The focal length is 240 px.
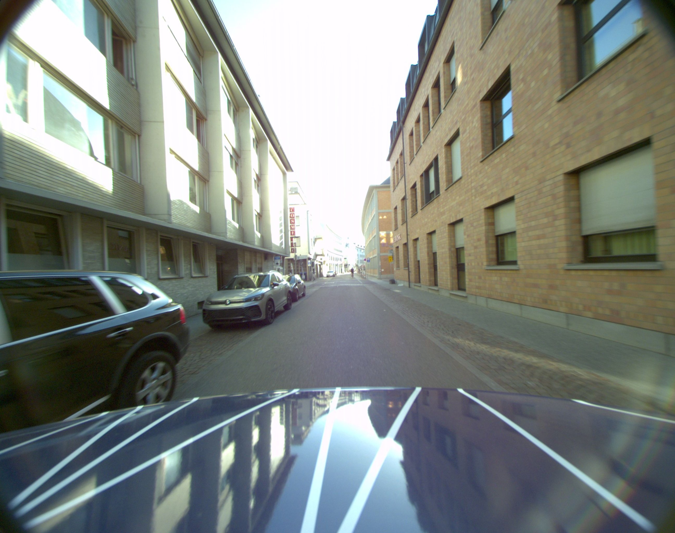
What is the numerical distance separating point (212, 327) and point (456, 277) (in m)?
10.2

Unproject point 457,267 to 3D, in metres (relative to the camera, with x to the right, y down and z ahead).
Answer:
(5.57, -0.10, 11.08)

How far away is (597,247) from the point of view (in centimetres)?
515

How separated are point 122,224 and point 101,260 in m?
0.96

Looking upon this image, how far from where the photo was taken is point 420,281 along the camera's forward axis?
15468mm

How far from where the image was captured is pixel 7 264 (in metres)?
4.16

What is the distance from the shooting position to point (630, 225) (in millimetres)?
4279

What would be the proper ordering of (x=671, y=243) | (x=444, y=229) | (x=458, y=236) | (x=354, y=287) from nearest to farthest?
(x=671, y=243) < (x=458, y=236) < (x=444, y=229) < (x=354, y=287)

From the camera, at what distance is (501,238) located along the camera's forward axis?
784 cm

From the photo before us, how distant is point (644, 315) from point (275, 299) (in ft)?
26.8

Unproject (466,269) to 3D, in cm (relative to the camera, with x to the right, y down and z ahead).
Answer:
(513, 1, 949)

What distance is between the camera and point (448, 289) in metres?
11.3

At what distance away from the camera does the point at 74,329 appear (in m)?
2.16

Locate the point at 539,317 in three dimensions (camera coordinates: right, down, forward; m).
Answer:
(5.06, 1.22, 5.98)

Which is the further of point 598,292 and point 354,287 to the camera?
point 354,287

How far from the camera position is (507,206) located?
7106 mm

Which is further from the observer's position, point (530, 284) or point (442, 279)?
point (442, 279)

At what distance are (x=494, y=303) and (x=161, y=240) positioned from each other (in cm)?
1143

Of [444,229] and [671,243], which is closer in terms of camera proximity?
[671,243]

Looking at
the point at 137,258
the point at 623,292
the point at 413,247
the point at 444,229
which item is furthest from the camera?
the point at 413,247

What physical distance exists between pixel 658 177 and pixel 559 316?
306 cm

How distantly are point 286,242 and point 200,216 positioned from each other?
1441 cm

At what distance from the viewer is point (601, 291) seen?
4512 mm
